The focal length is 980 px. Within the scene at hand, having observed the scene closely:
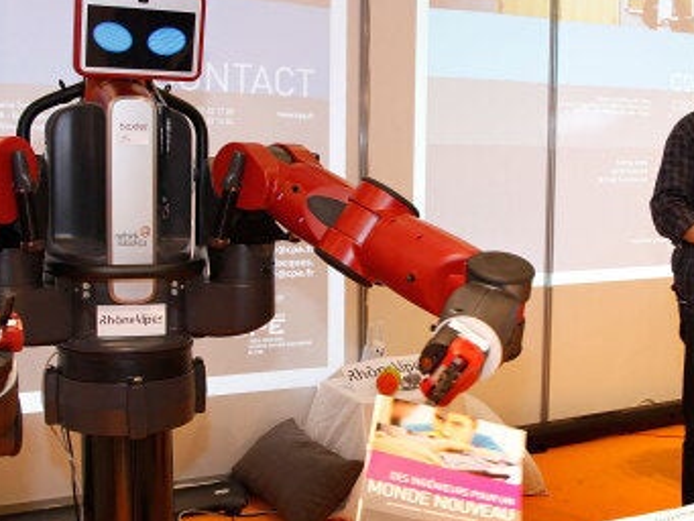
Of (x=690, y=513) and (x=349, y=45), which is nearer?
(x=690, y=513)

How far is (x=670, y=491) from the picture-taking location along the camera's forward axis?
12.5 feet

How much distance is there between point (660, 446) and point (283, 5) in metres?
2.56

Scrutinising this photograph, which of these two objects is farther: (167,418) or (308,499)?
(308,499)

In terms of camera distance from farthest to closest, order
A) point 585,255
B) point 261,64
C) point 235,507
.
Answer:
point 585,255
point 261,64
point 235,507

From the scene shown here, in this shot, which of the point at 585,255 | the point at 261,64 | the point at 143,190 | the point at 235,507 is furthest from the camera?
the point at 585,255

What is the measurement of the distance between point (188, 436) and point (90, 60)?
2284 millimetres

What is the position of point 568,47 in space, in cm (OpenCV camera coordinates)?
(98, -94, 428)

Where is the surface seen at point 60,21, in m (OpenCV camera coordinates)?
(-0.96, -0.80, 3.37)

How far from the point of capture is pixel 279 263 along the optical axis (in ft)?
12.4

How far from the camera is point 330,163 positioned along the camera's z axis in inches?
150

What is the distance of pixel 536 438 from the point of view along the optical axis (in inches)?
171

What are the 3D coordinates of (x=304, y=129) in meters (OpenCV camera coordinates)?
(-0.16, -0.50, 3.76)

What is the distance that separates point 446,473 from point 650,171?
3742mm

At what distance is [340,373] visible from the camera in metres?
3.77

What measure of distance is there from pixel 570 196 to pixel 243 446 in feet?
5.94

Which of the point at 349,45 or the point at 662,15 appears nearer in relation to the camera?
the point at 349,45

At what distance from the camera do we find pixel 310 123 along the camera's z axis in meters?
3.77

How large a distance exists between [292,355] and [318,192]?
2137 mm

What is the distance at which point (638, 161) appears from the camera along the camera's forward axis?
14.9 ft

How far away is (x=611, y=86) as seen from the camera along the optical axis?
4.43 meters

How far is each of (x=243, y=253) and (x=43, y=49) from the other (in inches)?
71.8

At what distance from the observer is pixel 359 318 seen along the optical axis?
394 centimetres
